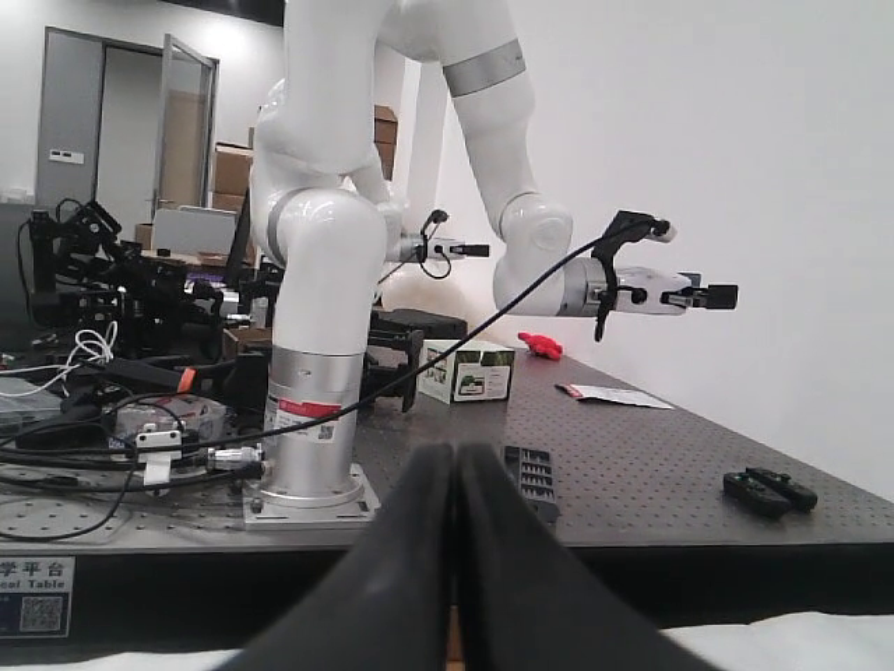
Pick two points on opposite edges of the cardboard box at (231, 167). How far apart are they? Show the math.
Real span: about 29.5 cm
Endpoints: (228, 193), (235, 146)
Span in pixels = sqrt((235 - 228)^2 + (193 - 146)^2) = 48 px
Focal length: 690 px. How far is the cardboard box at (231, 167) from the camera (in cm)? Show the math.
Depth = focal length * real span / span in pixels = 690 * 29.5 / 48 = 424.1 cm
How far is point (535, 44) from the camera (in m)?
2.172
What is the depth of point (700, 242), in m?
1.371
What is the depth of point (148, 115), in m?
5.121
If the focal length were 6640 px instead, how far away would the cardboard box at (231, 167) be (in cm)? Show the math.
Depth = focal length * real span / span in pixels = 6640 * 29.5 / 48 = 4080.8 cm
